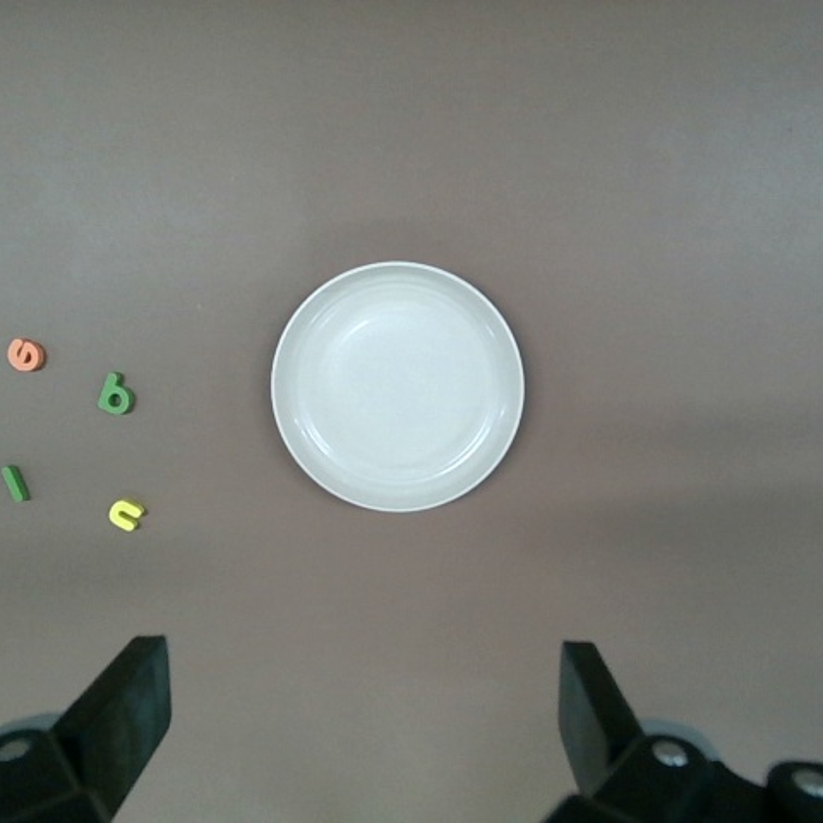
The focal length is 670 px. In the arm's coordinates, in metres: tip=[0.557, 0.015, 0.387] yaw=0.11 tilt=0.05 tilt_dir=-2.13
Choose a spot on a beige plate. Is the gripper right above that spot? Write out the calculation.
Beige plate: at (398, 388)
Going straight down, the gripper lands at: (410, 414)
Offset right in the picture ≈ -0.010 m
Offset up in the picture ≈ 0.022 m
Picture right, in the arm's axes = (cos(yaw), sin(yaw)) = (cos(0.11), sin(0.11)) = (0.994, 0.110)
Picture up, in the arm's axes = (-sin(yaw), cos(yaw)) = (-0.110, 0.994)
Move = offset right × picture right + offset up × picture up = -0.010 × (0.994, 0.110) + 0.022 × (-0.110, 0.994) = (-0.012, 0.021) m
Goal = tip + move = (0.557, 0.015) + (-0.012, 0.021) = (0.545, 0.036) m
Distance to move = √((-0.012)² + 0.021²) = 0.024 m
Lined up (within 0.02 m)? 0.024 ≥ 0.02, so no
